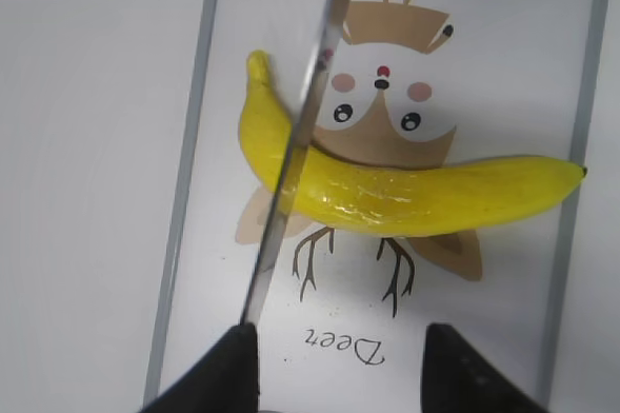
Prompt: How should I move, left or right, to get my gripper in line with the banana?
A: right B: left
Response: A

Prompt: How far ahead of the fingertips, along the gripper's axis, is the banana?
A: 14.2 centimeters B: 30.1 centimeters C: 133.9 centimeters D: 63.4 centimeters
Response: A

